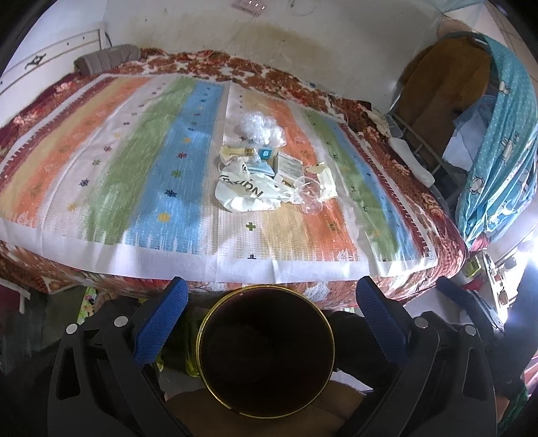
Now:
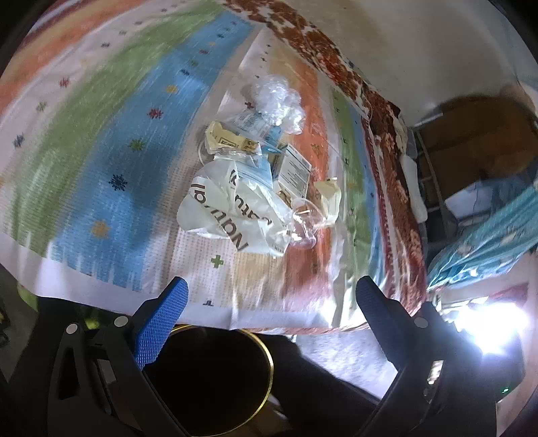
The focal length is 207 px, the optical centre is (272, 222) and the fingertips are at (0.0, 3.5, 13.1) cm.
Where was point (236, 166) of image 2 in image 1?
[244, 163]
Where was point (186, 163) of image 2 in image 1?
[212, 178]
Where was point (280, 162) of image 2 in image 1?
[277, 163]
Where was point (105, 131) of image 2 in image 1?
[152, 169]
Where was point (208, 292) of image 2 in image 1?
[250, 248]
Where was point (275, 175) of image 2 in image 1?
[275, 171]
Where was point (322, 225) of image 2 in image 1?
[327, 197]
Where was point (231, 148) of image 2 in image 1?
[238, 155]
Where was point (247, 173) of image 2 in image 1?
[254, 169]
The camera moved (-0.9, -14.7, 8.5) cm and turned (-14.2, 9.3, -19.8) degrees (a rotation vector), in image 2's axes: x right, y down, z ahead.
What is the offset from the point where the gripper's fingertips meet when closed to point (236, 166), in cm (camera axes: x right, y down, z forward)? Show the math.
Same point in image 1: (244, 163)
Lens distortion: small
Without the rotation = (244, 163) rotated by (14.2, -9.3, 19.8) degrees = (239, 87)
Disparity in y = 87 - 166 = -79 px
Pixels from centre = 87 - 222 = -135 px
Depth = (focal length × move down - pixels from centre × move ahead) / disparity = (207 × (-14.7) - (-135) × 8.5) / (-79) = (-3042.9 - (-1147.5)) / (-79) = -1895.4 / (-79) = 24.0 cm
Right of the camera ≈ -4.3 cm
Down from the camera ≈ -6.6 cm
Offset = (right, down, depth) - fingertips = (-4.3, -6.6, 24.0) - (0.0, 3.5, 13.1) = (-4.3, -10.1, 10.9) cm
Would the fingertips close on that exact spot? no
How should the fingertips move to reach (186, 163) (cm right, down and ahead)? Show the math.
Same point in image 1: (212, 178)
Lens distortion: small
Without the rotation = (212, 178) rotated by (14.2, -9.3, 19.8) degrees = (197, 88)
Disparity in y = 88 - 163 = -75 px
Pixels from centre = 88 - 222 = -134 px
Depth = (focal length × move down - pixels from centre × move ahead) / disparity = (207 × (-14.7) - (-134) × 8.5) / (-75) = (-3042.9 - (-1139)) / (-75) = -1903.9 / (-75) = 25.4 cm
Right of the camera ≈ -11.5 cm
Down from the camera ≈ -7.9 cm
Offset = (right, down, depth) - fingertips = (-11.5, -7.9, 25.4) - (0.0, 3.5, 13.1) = (-11.5, -11.4, 12.3) cm
Would the fingertips close on that exact spot? no
